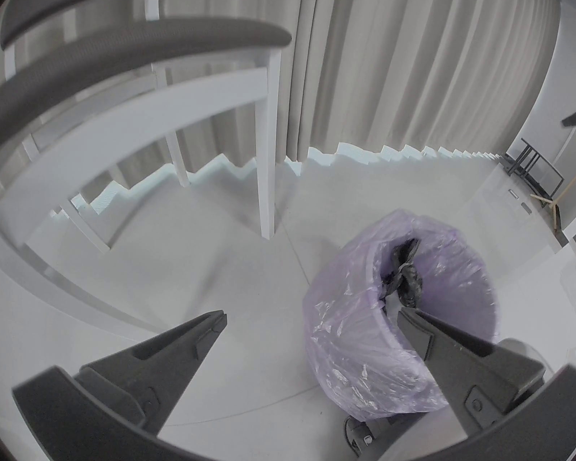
Query: From where this photo was taken, how far away is the point at [160, 251]?
Result: It's roughly 45.2 cm from the lens.
Query: Would you say the point at [350, 176] sits under 40 cm away from the camera?
Result: Nope
Query: what is distance of the point at [288, 355] to the camera
Result: It's roughly 33.4 cm from the lens.
Query: From where the camera is, is the point at [177, 195] the more distant one compared to the point at [253, 347]?
Result: Yep
Query: Less than 49 cm between the lens and the point at [223, 342]?
Result: Yep
Query: Measure how far the point at [223, 342] and the point at [177, 195] are from each other.
Result: Approximately 48.0 cm.
Query: Can you tell how far the point at [155, 100] is from the camera?
Result: Estimated at 11.2 cm.
Query: Between the point at [160, 251] and the point at [253, 347], how far is it?
Result: That's roughly 34.1 cm.
